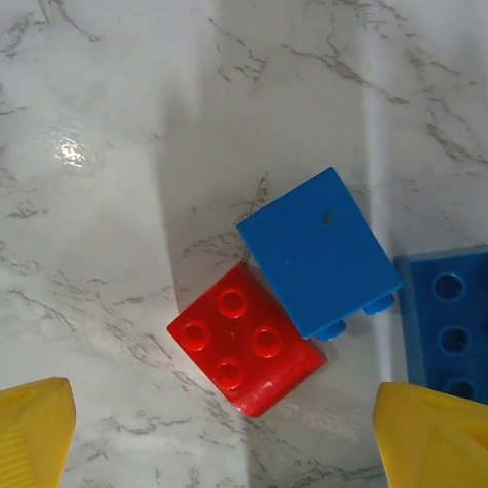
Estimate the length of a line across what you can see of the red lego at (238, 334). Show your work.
Real size ≈ 4.3 cm
Endpoints: (203, 294), (288, 391)
Size in the image = √((288 − 203)² + (391 − 294)²) = 129 px
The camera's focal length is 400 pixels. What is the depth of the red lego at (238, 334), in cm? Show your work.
Depth = focal length × real size ÷ size in the image = 400 × 4.3 ÷ 129 = 13.3 cm
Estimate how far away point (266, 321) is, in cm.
12.4
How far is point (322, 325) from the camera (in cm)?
11.2
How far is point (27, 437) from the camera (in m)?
0.07
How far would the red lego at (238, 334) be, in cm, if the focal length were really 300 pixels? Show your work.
Depth = focal length × real size ÷ size in the image = 300 × 4.3 ÷ 129 = 10.0 cm
